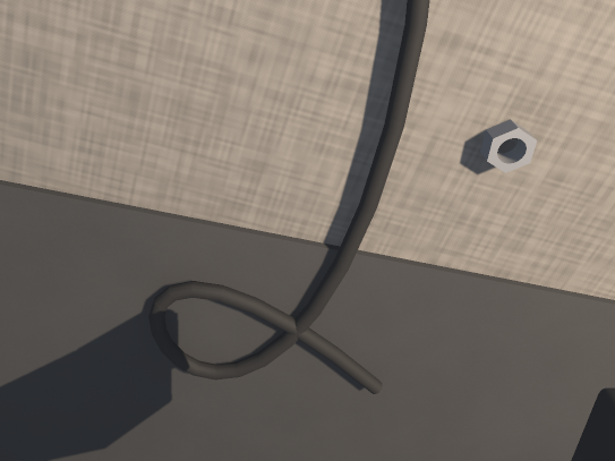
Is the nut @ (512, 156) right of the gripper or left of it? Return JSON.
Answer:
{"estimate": "right"}
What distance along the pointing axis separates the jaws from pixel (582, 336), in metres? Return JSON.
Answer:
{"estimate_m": 0.097}
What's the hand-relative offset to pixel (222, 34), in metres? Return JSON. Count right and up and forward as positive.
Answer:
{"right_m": -0.009, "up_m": 0.043, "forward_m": 0.098}
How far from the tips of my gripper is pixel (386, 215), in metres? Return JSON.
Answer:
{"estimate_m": 0.110}
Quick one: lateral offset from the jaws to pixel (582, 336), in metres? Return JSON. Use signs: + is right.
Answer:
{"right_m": 0.120}
